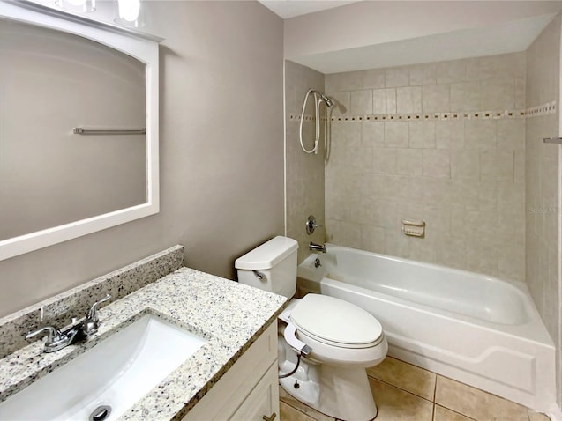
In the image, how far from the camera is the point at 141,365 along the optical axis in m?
1.02

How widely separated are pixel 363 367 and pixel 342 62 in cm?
204

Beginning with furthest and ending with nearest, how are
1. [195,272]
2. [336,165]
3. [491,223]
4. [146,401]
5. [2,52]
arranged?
[336,165] → [491,223] → [195,272] → [2,52] → [146,401]

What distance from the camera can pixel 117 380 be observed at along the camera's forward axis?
975 millimetres

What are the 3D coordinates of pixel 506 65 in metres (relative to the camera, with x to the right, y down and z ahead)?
(1.55, -0.99, 2.12)

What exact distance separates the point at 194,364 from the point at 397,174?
2281 mm

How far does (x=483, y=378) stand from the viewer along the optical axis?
179 centimetres

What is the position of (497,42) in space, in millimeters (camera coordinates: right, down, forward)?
(1305, -1015, 1866)

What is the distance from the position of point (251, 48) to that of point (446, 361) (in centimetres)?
223

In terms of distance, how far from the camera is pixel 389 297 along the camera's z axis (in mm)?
2085

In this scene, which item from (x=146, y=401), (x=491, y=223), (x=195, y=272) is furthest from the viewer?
(x=491, y=223)

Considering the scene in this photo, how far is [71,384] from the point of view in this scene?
0.88m

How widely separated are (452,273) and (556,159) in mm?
1182

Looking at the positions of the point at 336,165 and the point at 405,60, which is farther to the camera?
the point at 336,165

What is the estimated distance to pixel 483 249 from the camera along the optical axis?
237 cm

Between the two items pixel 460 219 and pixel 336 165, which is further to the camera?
pixel 336 165

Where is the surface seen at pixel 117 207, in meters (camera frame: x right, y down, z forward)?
(-0.63, -0.01, 1.20)

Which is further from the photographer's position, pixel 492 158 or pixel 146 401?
pixel 492 158

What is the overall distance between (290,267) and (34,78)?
4.92 ft

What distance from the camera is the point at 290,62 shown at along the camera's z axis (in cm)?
222

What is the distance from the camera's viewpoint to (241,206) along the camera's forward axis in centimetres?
185

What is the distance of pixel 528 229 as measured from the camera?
2.14 metres

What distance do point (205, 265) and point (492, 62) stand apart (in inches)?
92.6
